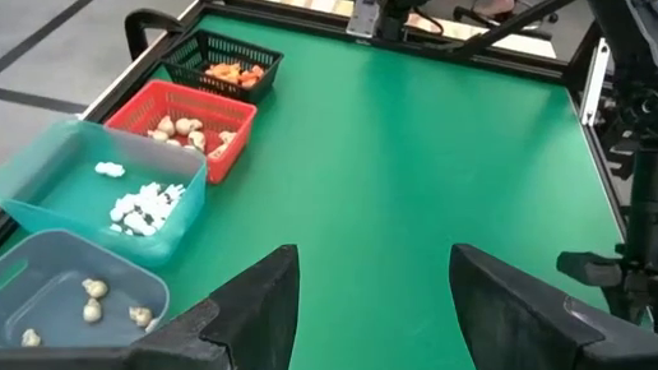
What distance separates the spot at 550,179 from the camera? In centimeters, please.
about 61.6cm
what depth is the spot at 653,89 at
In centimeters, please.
about 38.2cm
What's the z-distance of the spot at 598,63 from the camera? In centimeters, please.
about 72.0cm
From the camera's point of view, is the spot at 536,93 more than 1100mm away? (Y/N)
N
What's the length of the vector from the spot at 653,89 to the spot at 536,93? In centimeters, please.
about 41.0cm
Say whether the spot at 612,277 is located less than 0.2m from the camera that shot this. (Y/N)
N
